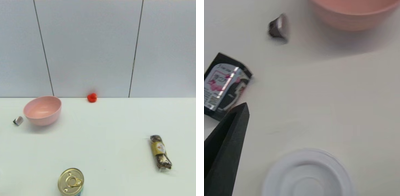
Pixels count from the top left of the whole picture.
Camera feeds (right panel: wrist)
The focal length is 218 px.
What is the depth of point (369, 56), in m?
0.315
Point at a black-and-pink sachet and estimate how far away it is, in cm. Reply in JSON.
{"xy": [220, 85], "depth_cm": 27.3}
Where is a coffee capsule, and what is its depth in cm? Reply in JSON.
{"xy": [279, 25], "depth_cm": 31.0}
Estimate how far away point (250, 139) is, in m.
0.296
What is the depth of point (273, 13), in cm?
34.4
